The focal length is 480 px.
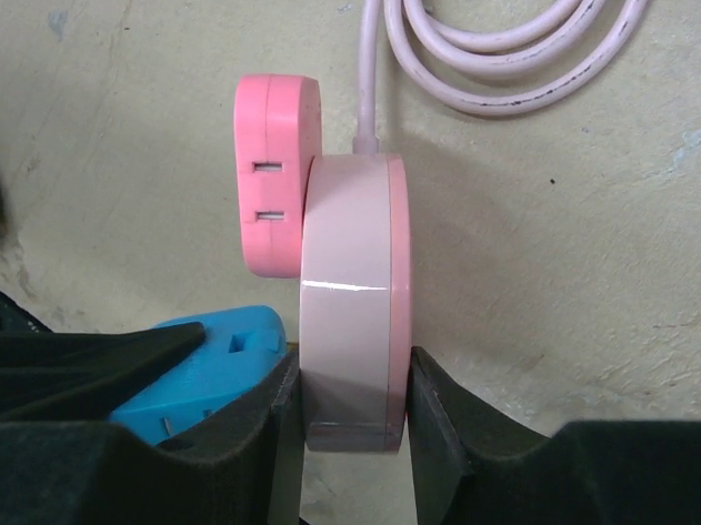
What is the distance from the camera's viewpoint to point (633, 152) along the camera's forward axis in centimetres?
17.5

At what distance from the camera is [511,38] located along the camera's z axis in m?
0.19

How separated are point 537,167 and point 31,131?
0.985 feet

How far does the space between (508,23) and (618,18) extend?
40 millimetres

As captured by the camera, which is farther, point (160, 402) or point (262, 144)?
point (160, 402)

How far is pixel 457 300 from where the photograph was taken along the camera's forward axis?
206 mm

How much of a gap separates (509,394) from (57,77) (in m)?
0.31

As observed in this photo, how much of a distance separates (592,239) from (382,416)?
115 mm

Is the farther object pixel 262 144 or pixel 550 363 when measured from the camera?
pixel 550 363

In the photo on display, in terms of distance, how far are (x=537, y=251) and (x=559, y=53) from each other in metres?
0.08

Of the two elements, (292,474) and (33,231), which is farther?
(33,231)

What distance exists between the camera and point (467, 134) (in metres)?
0.20

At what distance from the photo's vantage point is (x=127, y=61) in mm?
270

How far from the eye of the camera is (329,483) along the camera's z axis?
0.24 m

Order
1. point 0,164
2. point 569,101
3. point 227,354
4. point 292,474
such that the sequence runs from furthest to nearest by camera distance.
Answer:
point 0,164
point 569,101
point 227,354
point 292,474

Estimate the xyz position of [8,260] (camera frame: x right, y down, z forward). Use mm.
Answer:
(-228, -1, 325)

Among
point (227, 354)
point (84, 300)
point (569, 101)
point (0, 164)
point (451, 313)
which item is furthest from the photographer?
point (0, 164)

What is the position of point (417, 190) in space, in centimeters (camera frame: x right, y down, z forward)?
(2.9, -3.1, 20.9)

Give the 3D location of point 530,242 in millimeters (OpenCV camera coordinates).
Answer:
(73, -8, 192)

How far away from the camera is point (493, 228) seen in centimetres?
19.8

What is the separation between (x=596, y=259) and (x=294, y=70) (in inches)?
6.19

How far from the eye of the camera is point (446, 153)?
203 mm

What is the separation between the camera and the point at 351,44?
0.22 meters
